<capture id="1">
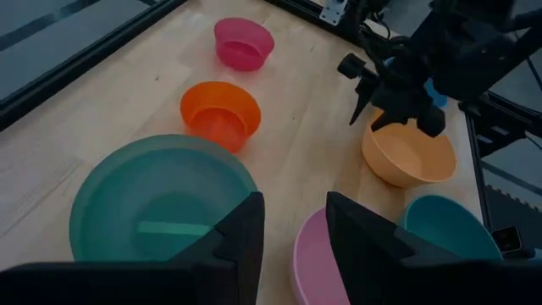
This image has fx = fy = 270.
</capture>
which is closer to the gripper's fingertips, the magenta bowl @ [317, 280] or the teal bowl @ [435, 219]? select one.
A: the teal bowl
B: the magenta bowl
B
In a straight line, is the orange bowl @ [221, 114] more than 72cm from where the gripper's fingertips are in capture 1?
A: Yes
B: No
B
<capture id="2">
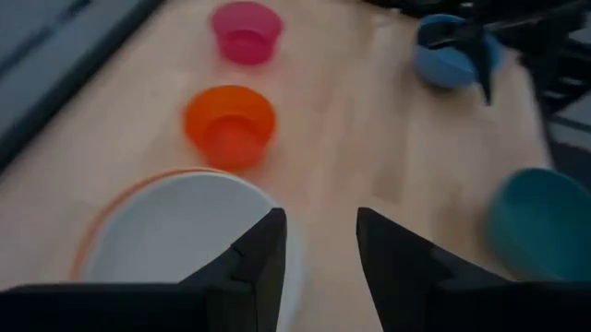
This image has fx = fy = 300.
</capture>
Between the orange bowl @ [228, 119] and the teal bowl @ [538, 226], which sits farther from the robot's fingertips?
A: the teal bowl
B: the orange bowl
A
